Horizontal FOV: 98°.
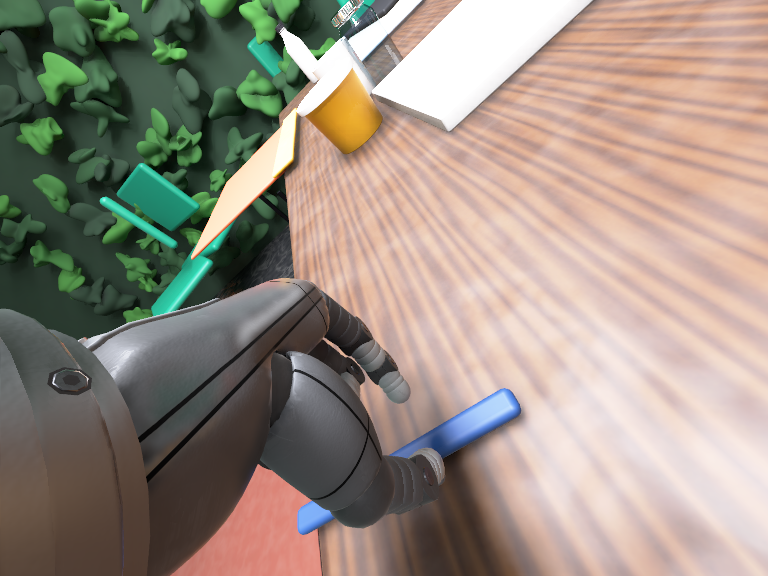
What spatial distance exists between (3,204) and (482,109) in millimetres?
3182

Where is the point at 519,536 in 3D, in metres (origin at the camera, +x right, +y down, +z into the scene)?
(0.051, 0.094, 0.127)

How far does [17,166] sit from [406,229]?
318.7cm

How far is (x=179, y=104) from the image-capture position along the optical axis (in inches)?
84.25

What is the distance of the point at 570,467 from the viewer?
12.9 centimetres

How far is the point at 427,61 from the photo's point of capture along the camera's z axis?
1.532ft

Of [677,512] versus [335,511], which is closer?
[335,511]

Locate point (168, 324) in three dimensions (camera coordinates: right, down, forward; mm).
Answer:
(-41, 7, 64)

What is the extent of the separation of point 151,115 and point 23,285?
1.787m

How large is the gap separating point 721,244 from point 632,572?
0.129 meters

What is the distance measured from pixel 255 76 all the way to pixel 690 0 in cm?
238.4

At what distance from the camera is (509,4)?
0.392 metres

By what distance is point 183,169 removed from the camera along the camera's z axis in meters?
2.331

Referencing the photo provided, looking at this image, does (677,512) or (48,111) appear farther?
(48,111)

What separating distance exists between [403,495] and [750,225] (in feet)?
0.565

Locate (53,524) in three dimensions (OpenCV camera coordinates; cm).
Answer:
(-3.1, 2.2, 3.1)

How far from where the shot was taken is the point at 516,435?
14.8 centimetres

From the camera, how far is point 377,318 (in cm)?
25.3

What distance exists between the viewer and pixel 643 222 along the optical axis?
0.165 metres

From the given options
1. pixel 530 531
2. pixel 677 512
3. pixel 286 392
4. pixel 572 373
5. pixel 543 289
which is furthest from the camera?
pixel 543 289

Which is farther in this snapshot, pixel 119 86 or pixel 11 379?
pixel 119 86

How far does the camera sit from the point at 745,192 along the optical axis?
0.145 m

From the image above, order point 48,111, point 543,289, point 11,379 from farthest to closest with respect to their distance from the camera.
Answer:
point 48,111 > point 543,289 > point 11,379
